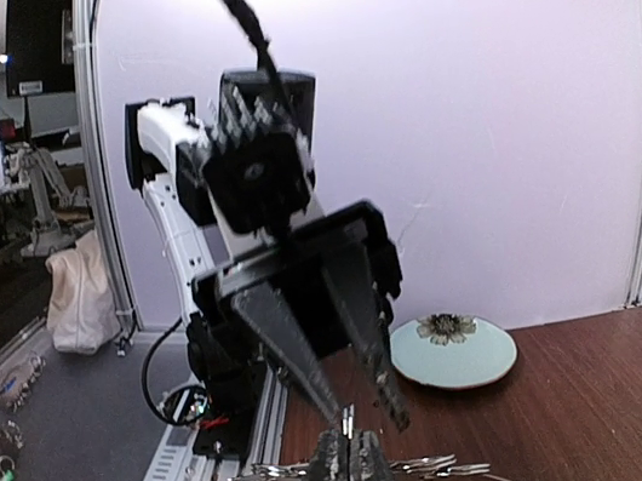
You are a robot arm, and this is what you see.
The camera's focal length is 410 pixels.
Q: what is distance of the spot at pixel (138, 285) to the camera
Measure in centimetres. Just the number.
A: 70.8
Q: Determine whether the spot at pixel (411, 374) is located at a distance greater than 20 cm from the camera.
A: yes
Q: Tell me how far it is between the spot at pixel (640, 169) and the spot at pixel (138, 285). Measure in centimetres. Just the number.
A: 98.1
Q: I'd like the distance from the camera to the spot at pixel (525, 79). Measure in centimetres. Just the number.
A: 58.2
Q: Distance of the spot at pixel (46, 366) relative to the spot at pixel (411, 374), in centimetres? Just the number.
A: 62.3
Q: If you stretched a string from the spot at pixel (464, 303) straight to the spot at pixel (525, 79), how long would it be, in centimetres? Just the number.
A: 40.4
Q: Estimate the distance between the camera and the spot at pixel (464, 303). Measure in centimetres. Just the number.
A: 70.0
